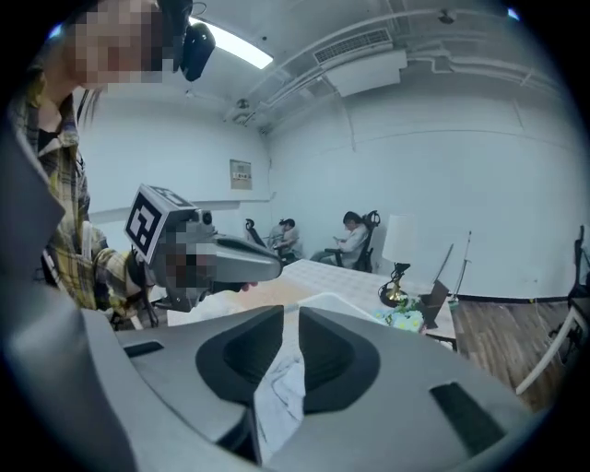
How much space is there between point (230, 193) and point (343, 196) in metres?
1.635

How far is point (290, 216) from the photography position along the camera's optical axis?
2.316 metres

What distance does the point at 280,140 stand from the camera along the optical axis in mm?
2177

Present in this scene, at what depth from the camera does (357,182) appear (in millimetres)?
1560

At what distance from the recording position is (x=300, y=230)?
87.91 inches

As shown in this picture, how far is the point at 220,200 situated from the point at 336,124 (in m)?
1.943

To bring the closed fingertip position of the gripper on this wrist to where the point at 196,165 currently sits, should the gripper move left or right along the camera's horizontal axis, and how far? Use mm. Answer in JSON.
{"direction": "left", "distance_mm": 1328}

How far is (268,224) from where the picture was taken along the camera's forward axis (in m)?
2.567

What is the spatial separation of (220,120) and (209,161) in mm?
759

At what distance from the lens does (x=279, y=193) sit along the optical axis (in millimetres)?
2387

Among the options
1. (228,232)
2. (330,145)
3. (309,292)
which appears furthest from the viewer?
(228,232)

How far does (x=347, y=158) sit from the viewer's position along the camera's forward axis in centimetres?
157.2

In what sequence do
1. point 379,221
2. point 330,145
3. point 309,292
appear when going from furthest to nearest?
point 330,145 > point 379,221 > point 309,292

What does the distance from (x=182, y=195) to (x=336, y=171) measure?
2020mm

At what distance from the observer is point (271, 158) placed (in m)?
2.385

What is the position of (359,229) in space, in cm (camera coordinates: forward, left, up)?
(130.8, -64.3, 6.7)

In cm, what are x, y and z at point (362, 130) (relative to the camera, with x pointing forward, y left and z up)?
(137.2, -82.9, 129.6)

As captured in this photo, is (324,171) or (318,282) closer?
(318,282)

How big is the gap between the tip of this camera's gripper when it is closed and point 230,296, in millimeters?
643

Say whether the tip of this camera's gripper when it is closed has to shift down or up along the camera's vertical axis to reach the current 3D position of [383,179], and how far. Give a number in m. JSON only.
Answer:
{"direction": "up", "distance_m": 0.698}

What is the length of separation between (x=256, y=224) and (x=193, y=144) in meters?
1.584

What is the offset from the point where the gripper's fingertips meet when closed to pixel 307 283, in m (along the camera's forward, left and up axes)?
(0.620, -0.073, -0.205)

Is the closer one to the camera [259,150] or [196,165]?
[196,165]

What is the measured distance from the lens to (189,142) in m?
1.399

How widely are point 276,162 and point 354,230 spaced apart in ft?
6.083

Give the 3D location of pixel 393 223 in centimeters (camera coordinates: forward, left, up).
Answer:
(46.0, -36.8, 4.6)

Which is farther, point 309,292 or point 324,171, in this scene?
point 324,171
